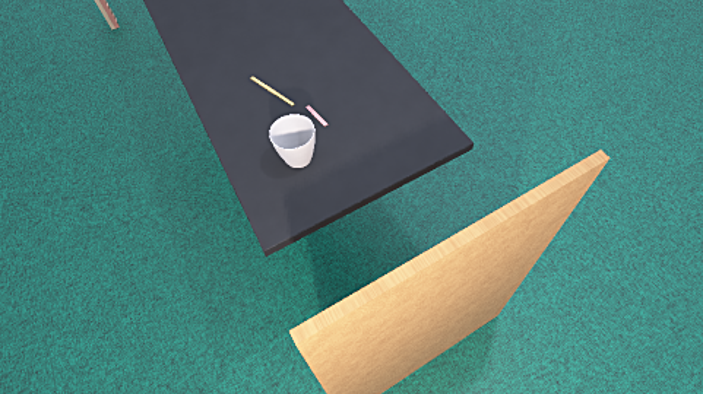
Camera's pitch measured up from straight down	31 deg
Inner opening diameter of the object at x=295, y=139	0.097 m
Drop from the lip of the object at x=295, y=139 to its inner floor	0.096 m
